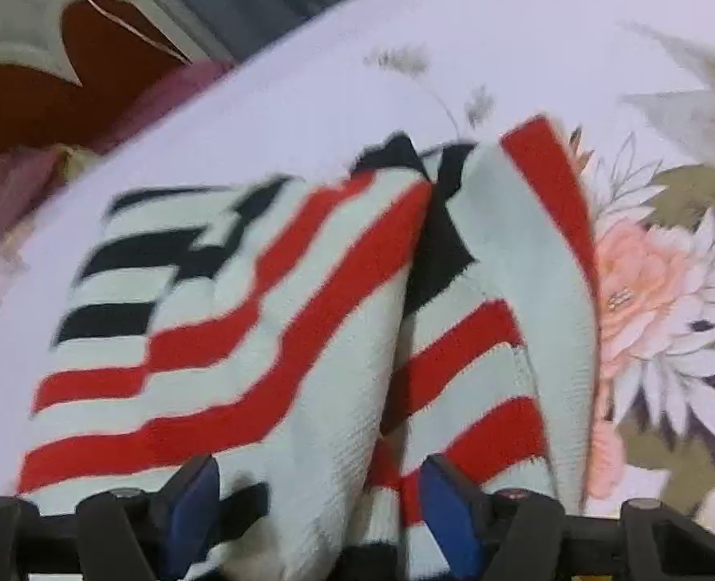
[request] depth of the surface at 122,13
Report lengths in centimeters. Answer in JSON.
[reply] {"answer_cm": 144.4}
[request] What distance separates the surface at 517,23 from the camera (centimeters)? Answer in JSON.
[reply] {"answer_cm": 29.2}
[request] How far from the camera would you say the surface at 327,73 is (centimeters)? Answer in JSON.
[reply] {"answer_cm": 38.4}
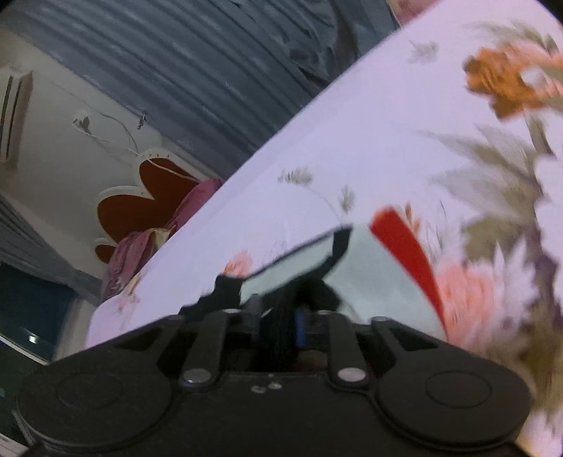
[request] depth of the surface at 172,142
Report lengths in centimeters. Answer in JSON.
[reply] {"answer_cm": 141.9}
[request] What distance separates the surface at 125,214 from the camera (centimeters)? Answer in JSON.
[reply] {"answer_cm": 171.9}
[request] How far from the camera would you say the surface at 65,204 is (centimeters)? Answer in JSON.
[reply] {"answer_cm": 164.8}
